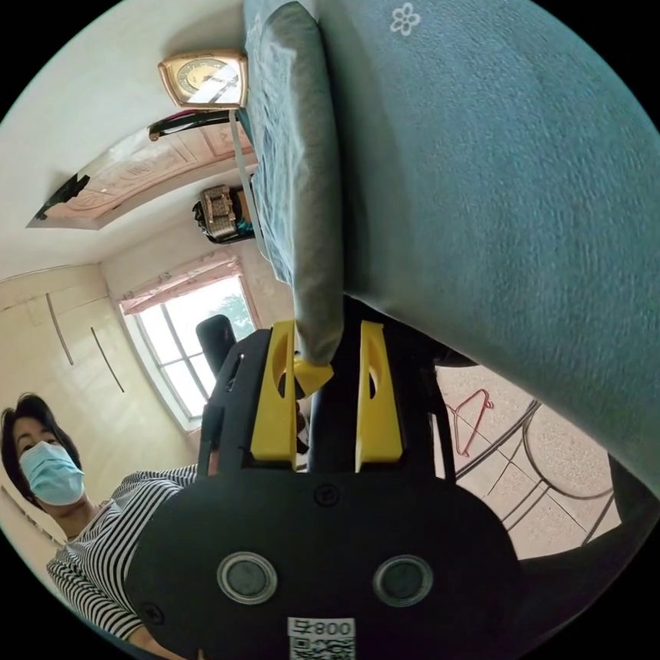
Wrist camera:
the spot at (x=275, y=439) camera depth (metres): 0.06
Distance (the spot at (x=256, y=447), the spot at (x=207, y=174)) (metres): 2.77
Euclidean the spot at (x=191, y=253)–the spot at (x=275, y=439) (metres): 3.62
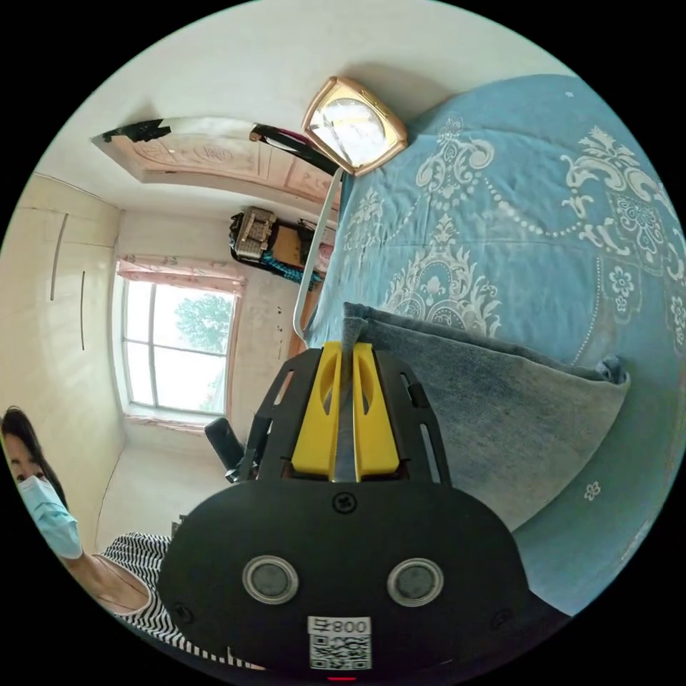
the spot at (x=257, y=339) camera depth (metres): 3.97
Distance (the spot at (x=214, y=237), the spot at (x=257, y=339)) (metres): 2.20
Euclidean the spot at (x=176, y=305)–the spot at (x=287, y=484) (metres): 4.62
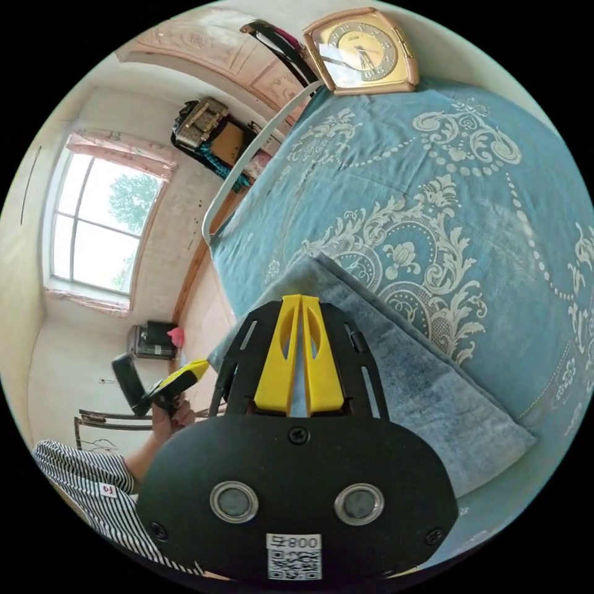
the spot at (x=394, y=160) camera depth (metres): 0.31
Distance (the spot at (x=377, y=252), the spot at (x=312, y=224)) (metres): 0.21
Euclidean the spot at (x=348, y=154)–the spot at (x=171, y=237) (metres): 3.94
